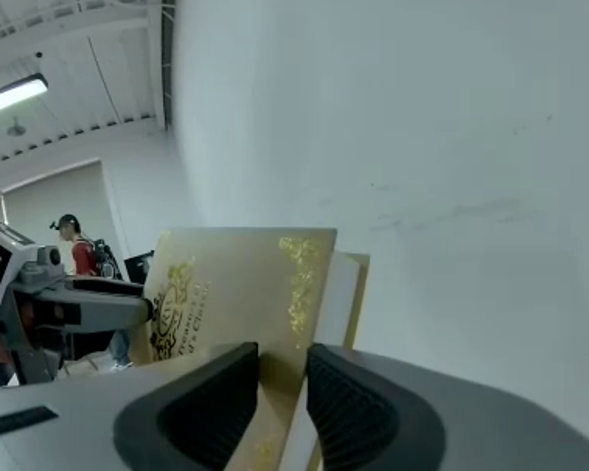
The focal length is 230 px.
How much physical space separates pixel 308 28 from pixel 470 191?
1.177ft

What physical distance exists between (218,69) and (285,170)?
0.575 meters

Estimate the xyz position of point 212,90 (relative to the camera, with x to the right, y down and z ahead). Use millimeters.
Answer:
(-350, -621, 876)

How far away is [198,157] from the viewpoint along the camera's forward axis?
62.19 inches

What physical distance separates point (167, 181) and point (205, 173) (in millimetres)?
1991

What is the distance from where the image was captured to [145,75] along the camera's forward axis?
1.958 m

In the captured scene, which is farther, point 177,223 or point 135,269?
point 177,223

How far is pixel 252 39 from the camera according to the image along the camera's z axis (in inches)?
18.80

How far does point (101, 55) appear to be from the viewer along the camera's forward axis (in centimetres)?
140.8

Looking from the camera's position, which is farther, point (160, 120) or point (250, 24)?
point (160, 120)

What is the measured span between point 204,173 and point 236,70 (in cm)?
99.3

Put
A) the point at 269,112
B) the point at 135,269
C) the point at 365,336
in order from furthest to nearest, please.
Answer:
the point at 135,269 → the point at 269,112 → the point at 365,336

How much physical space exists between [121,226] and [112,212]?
0.784 feet

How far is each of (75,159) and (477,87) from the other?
13.169ft

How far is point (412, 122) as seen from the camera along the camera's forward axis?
0.240 m

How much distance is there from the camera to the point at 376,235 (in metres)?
0.348

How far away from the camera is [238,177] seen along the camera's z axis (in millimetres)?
860

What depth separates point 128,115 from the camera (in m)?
2.537

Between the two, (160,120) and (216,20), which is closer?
(216,20)

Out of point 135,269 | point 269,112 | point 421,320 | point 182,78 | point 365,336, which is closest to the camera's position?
point 421,320

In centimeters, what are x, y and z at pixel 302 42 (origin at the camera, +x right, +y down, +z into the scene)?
(1.6, -33.9, 34.3)

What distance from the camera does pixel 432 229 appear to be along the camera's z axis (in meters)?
0.262

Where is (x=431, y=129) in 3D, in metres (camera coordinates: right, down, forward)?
(0.151, -0.115, 0.225)
